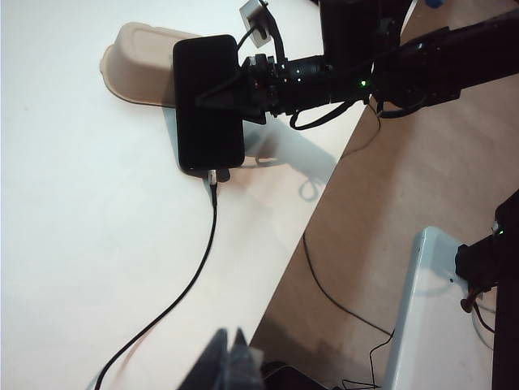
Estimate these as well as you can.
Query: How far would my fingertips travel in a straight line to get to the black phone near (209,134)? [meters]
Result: Roughly 0.374 m.
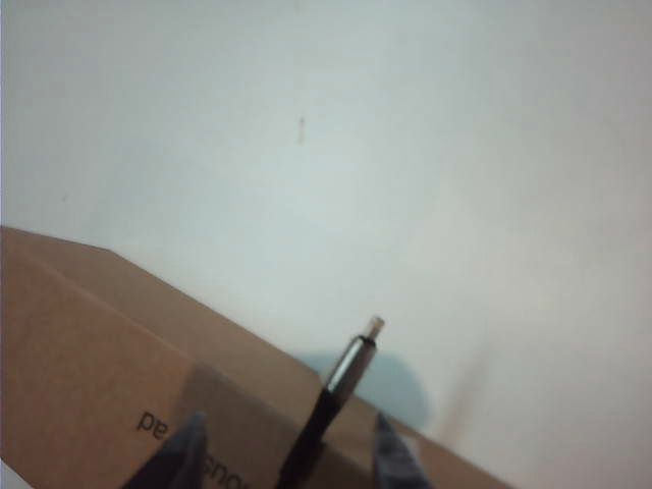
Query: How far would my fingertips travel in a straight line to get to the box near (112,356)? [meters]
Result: Roughly 0.086 m.
